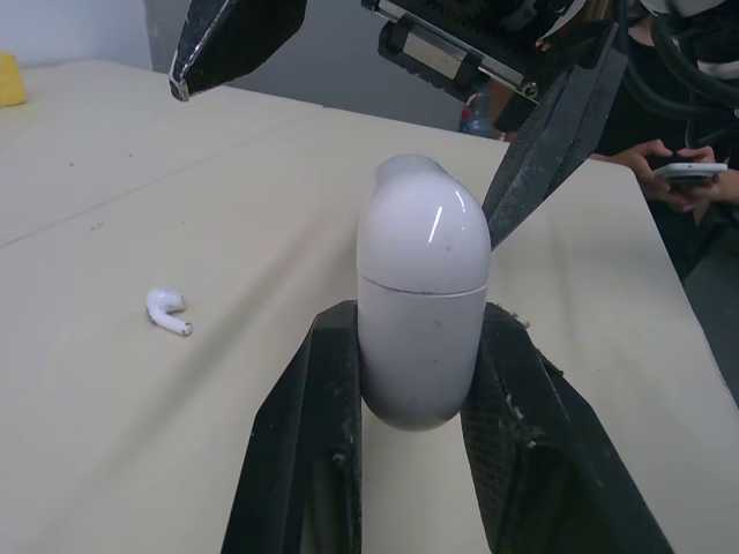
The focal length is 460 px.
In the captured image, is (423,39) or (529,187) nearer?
(529,187)

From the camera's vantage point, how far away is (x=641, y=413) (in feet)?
0.682

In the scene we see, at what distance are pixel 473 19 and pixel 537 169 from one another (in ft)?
0.168

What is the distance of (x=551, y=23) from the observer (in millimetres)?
118

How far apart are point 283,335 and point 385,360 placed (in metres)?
0.158

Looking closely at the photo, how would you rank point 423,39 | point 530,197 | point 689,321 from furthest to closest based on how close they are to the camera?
1. point 689,321
2. point 423,39
3. point 530,197

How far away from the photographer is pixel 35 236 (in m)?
0.271

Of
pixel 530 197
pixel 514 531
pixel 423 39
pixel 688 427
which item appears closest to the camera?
pixel 514 531

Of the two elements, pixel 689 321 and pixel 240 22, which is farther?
pixel 689 321

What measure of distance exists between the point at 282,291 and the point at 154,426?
0.100 metres

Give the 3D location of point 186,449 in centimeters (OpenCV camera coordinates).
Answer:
(-6.7, 6.3, 16.3)

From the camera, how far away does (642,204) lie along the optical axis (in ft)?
1.515

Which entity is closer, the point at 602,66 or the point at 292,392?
the point at 292,392

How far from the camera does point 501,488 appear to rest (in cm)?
6.4

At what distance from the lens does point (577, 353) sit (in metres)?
0.238

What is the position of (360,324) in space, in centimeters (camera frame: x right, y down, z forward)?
(-0.2, 0.8, 7.5)

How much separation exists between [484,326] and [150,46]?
35.81 inches

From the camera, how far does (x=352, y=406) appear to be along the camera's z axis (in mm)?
62

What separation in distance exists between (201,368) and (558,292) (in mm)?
213

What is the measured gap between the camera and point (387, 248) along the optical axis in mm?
66

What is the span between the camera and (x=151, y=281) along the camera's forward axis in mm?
244

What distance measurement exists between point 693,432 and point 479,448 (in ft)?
0.624

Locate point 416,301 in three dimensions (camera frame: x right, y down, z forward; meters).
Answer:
(0.007, 0.004, 0.065)
